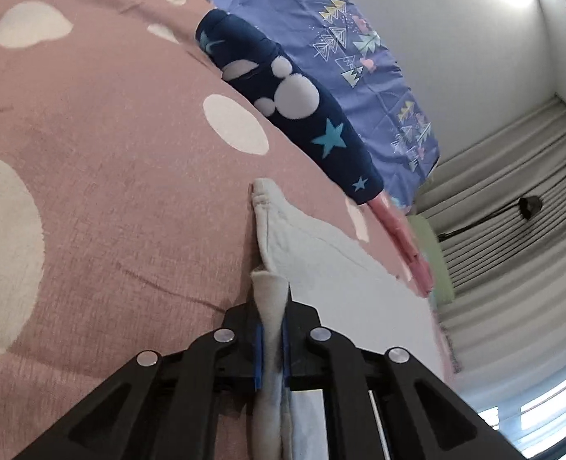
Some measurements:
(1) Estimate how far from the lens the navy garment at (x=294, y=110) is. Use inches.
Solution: ~11.9 inches
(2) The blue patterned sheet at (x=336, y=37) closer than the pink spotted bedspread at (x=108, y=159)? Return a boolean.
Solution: False
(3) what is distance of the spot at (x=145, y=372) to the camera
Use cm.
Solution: ~5.5 centimetres
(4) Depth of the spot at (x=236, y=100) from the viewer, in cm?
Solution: ~20.5 centimetres
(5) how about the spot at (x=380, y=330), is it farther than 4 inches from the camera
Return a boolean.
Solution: True
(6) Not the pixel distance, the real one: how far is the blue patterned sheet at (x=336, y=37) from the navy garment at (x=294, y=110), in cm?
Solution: ~72.2 centimetres
